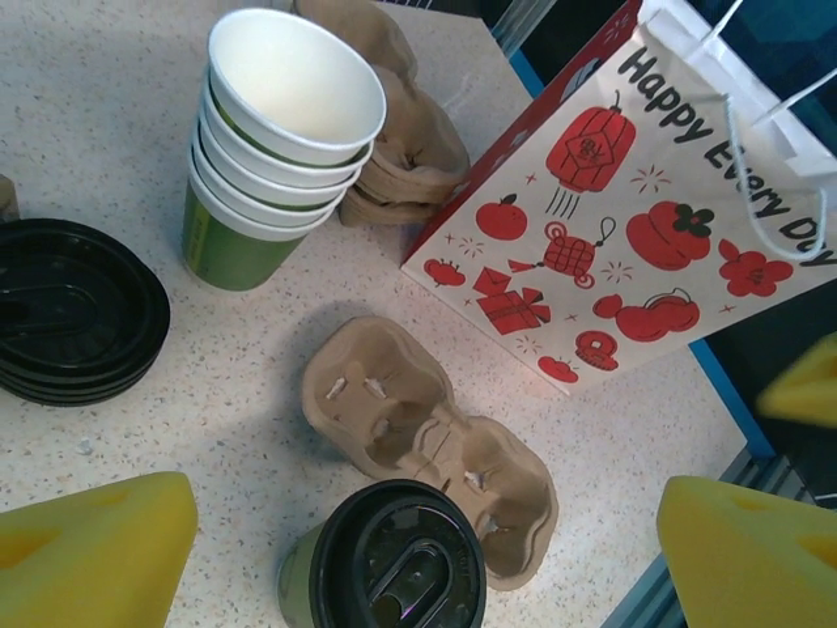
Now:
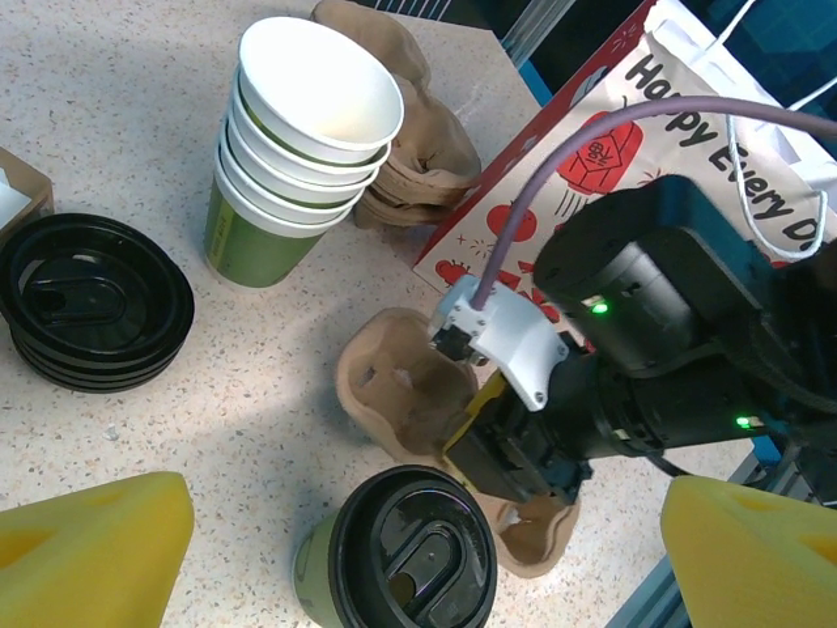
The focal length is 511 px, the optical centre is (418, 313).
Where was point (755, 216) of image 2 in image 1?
[755, 215]
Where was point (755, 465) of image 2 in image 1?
[747, 460]
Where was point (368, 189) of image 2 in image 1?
[352, 188]
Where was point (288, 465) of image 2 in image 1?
[271, 475]
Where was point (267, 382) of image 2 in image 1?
[249, 389]
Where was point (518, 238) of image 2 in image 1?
[508, 237]
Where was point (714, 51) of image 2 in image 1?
[710, 43]
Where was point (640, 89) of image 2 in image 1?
[633, 83]
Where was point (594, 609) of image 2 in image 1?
[586, 612]
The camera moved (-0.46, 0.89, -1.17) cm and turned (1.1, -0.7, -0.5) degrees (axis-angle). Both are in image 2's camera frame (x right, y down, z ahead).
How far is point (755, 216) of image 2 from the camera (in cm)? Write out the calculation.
In image 1: (755, 215)
Lens distortion: small
Corrected for the turn = (755, 215) rotated by (-1.1, 0.7, 0.5) degrees = (764, 227)
Parallax in y = 227 − 216 = 11 px
Pixels from centre = 227 − 313 = -86 px
Depth = (focal length × move down − pixels from centre × move ahead) ÷ parallax = (511 × 0.89 − (-86) × (-1.17)) ÷ 11 = (454.79 − 100.62) ÷ 11 = 354.17 ÷ 11 = 32.2 cm
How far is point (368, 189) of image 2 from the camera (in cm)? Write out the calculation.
In image 1: (352, 188)
Lens distortion: small
Corrected for the turn = (352, 188) rotated by (-1.1, 0.7, 0.5) degrees = (360, 198)
Parallax in y = 198 − 189 = 9 px, too small to triangulate
Depth ≈ 41.4 cm
